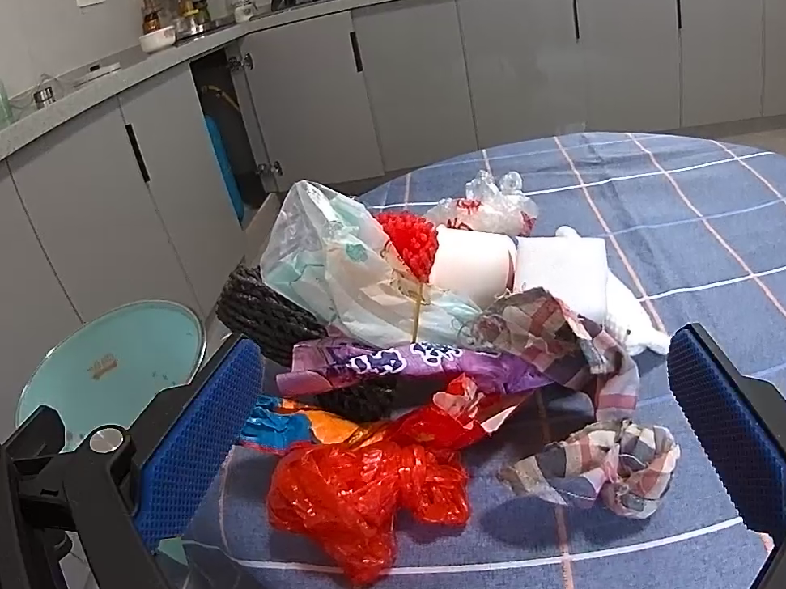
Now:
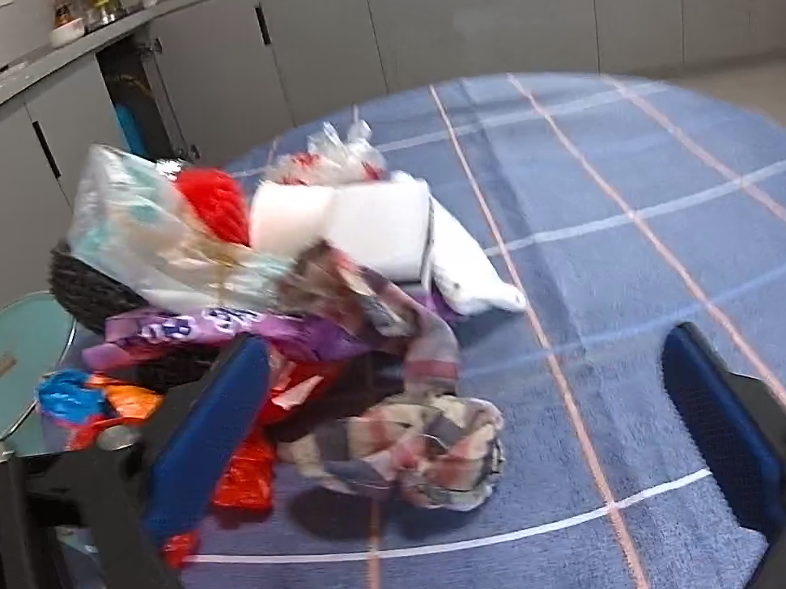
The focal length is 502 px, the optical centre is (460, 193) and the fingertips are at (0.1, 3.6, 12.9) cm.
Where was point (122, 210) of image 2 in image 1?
[338, 248]
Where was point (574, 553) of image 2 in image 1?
[729, 549]
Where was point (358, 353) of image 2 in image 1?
[538, 386]
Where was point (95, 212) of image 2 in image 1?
[294, 245]
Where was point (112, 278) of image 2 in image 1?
[299, 307]
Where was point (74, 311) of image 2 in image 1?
[248, 333]
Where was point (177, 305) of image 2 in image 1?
[373, 338]
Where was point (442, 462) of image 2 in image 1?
[640, 477]
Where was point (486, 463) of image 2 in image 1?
[670, 477]
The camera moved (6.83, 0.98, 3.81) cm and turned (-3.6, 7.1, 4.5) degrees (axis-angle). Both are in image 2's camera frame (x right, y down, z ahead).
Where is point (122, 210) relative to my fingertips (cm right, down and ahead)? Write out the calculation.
In image 1: (338, 248)
Lens distortion: too large to triangulate
Estimated depth ~ 19.7 cm
Right of the camera ~ -15.9 cm
Down from the camera ~ 0.8 cm
From the fingertips = (right, down, depth) - fingertips = (-15.9, 0.8, 19.7) - (0.1, 3.6, 12.9) = (-16.0, -2.8, 6.8) cm
If I closed now, would that point be between the fingertips? no
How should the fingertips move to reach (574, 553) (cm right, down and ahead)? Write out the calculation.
In image 1: (729, 549)
Lens distortion: too large to triangulate
Estimated depth ~ 14.0 cm
Right of the camera ~ 4.0 cm
Down from the camera ~ 12.7 cm
From the fingertips = (right, down, depth) - fingertips = (4.0, 12.7, 14.0) - (0.1, 3.6, 12.9) = (3.9, 9.1, 1.1) cm
If I closed now, would that point be between the fingertips? no
